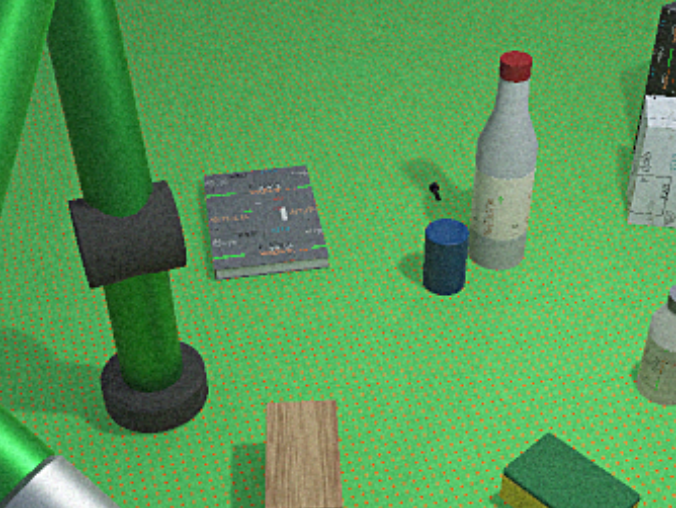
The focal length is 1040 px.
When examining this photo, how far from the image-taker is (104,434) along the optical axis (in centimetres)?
92.4

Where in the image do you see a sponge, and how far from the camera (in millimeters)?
[569, 496], 817 millimeters

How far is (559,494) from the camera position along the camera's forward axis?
818mm

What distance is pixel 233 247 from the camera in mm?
1109

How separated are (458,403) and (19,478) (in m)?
0.583

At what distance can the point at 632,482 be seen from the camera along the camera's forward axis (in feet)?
2.861

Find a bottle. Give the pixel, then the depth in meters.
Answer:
(672, 347), 0.898 meters

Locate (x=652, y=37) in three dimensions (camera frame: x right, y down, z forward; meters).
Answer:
(0.453, -0.311, 1.504)

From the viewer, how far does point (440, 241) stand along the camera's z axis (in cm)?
102.6

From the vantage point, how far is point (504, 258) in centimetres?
108.6

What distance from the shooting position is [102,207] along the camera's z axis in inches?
31.67

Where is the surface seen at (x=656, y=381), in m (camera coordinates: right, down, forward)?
(0.286, 0.114, 0.928)

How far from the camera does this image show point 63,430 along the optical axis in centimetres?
92.8
